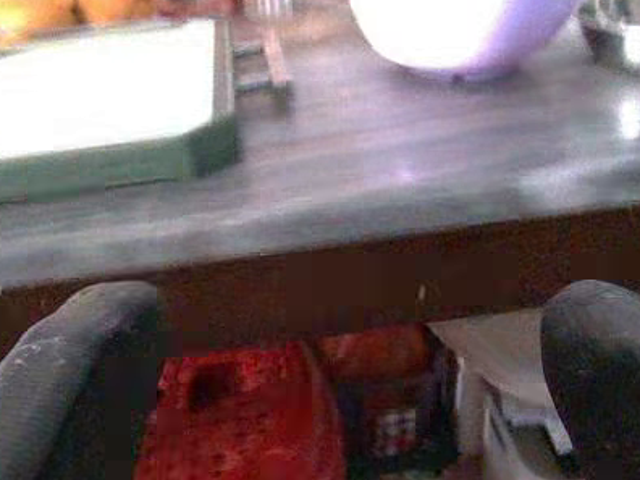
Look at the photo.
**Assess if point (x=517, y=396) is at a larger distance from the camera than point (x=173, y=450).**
Yes

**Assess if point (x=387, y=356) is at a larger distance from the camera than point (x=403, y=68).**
Yes

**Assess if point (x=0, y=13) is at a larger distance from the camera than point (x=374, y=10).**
Yes

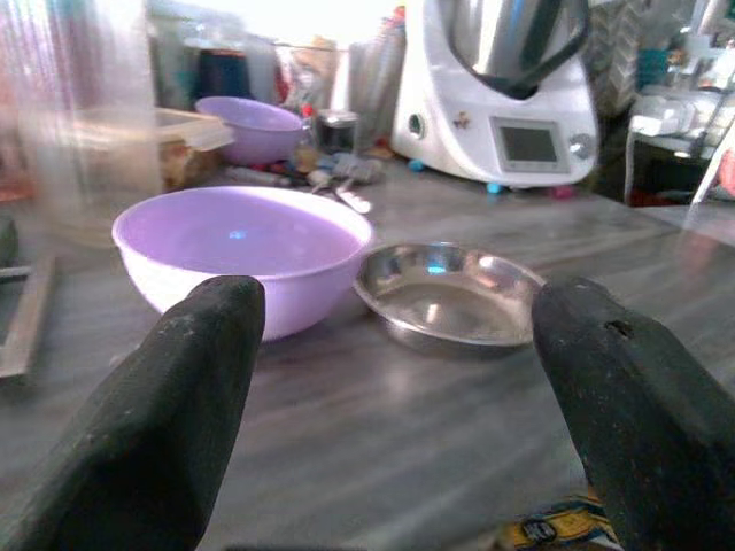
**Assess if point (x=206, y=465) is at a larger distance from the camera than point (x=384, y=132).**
No

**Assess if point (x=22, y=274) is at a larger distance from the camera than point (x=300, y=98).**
No

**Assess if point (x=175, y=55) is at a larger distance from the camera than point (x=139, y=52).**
Yes

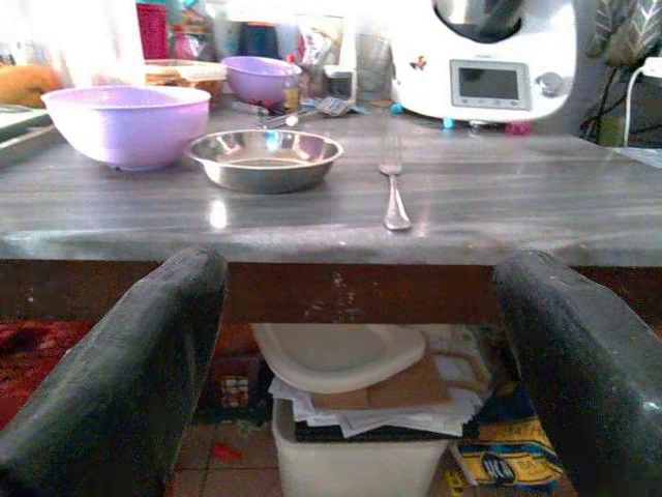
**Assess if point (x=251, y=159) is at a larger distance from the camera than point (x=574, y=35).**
No

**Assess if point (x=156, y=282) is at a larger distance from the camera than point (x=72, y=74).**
No

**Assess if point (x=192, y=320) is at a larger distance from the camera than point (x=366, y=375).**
No

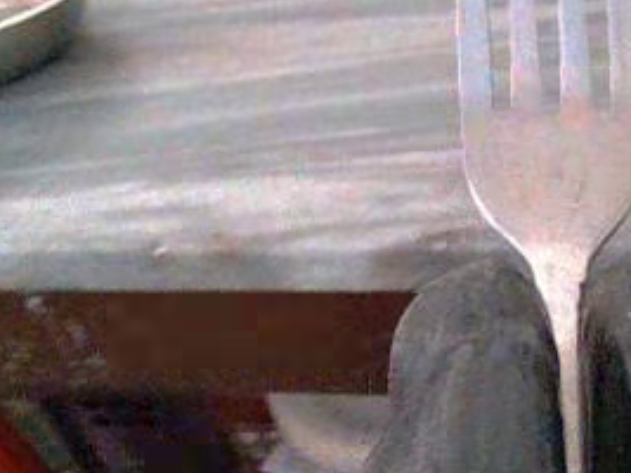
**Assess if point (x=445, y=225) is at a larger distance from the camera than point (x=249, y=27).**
No

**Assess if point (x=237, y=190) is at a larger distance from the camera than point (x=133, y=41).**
No

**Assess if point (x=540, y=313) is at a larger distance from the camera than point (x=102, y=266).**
No

